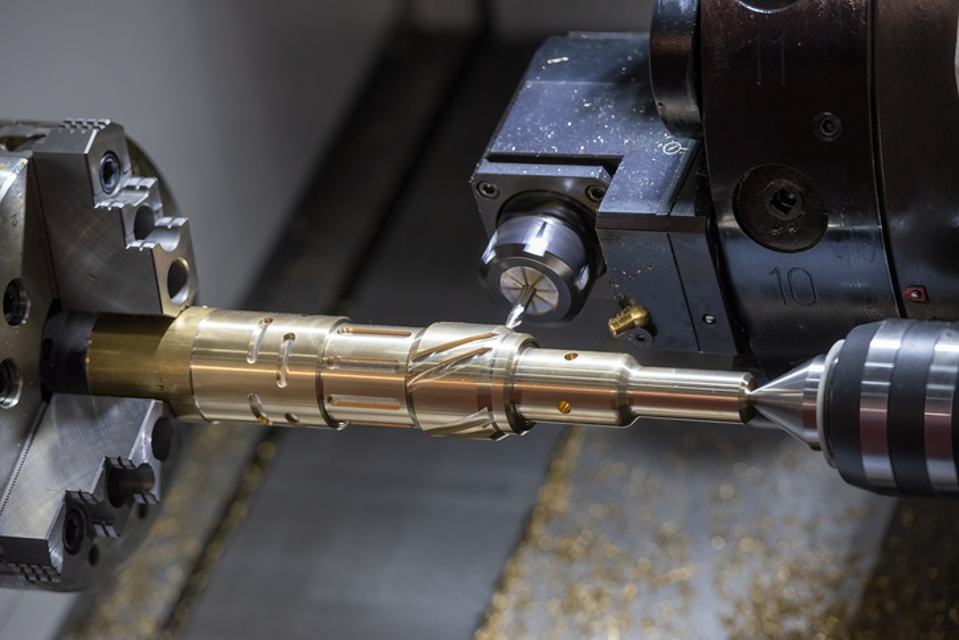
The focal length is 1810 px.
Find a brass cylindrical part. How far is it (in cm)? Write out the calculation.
Location: (390, 376)
Endpoints: (88, 355), (745, 398)
Span in pixels = √((745 - 88)² + (398 - 355)²) = 658 px
Physical span ≈ 27.0 cm
Distance from the camera = focal length · physical span / span in pixels = 1810 · 27.0 / 658 = 74.3 cm
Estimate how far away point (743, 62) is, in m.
0.702
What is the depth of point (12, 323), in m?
0.755
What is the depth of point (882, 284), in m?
0.734
